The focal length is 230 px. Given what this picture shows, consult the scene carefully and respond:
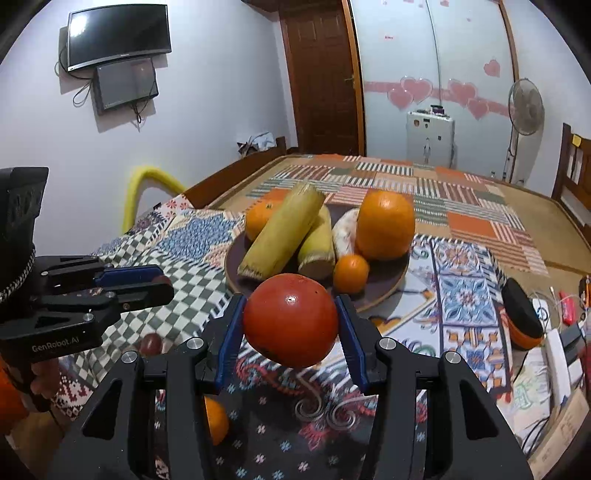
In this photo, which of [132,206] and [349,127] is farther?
[349,127]

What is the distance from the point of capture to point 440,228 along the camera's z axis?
576mm

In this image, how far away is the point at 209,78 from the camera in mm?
1378

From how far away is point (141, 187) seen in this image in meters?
1.137

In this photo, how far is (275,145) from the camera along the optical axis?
6.348ft

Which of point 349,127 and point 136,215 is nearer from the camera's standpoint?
point 136,215

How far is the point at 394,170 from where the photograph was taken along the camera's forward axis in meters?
0.987

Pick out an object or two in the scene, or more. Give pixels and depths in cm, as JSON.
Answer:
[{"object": "red tomato", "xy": [291, 319], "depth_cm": 9.1}, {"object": "small orange", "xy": [216, 421], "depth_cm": 10.2}]

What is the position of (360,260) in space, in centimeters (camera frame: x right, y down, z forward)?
(6.0, 1.3, 18.2)

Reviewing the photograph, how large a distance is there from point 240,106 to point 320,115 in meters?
1.067

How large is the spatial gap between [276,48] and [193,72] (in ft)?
4.920

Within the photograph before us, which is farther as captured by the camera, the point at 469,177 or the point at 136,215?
the point at 136,215

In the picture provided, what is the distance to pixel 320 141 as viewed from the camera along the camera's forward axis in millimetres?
2624

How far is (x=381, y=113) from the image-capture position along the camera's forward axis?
164.0 cm

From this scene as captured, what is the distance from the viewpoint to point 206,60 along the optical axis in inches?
50.26

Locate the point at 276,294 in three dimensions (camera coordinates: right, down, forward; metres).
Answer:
(-0.005, 0.022, 0.099)

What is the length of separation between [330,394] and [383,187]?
84.7cm

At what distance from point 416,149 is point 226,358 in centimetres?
179.0
